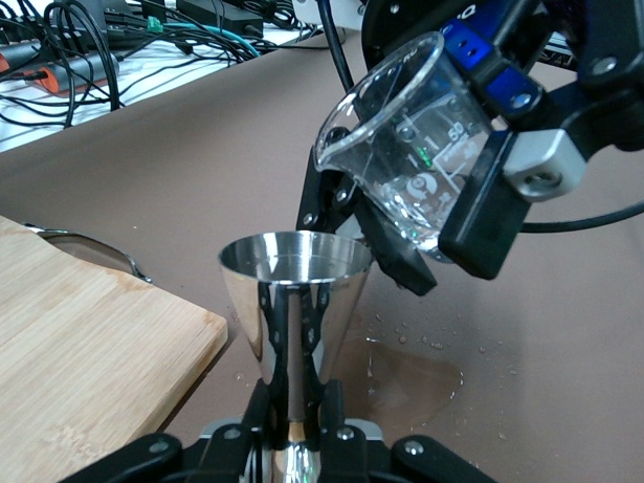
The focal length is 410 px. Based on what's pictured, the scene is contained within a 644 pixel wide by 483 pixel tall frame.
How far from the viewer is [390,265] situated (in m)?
0.18

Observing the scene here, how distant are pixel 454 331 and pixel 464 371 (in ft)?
0.11

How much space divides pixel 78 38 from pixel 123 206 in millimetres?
325

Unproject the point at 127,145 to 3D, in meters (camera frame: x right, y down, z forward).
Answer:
(-0.201, -0.099, 0.419)

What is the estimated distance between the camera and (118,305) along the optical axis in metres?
0.24

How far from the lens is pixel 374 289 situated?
306 millimetres

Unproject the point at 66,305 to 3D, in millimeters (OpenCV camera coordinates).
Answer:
(-149, 37, 235)

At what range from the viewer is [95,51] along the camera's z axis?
0.54 meters

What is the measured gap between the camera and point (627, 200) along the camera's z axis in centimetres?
48.1

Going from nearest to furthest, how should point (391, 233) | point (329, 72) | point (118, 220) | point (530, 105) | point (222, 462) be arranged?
point (222, 462)
point (530, 105)
point (391, 233)
point (118, 220)
point (329, 72)

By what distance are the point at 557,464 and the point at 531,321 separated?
10.8 cm

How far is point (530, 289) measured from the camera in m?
0.33

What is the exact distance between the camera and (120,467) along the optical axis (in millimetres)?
100

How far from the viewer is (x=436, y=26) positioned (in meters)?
0.17

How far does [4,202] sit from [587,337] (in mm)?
463

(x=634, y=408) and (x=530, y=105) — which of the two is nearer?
(x=530, y=105)

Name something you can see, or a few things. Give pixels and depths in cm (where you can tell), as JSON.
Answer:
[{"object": "beaker", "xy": [403, 166]}, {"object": "jigger", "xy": [293, 298], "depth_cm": 10.5}]

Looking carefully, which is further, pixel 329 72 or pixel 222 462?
pixel 329 72
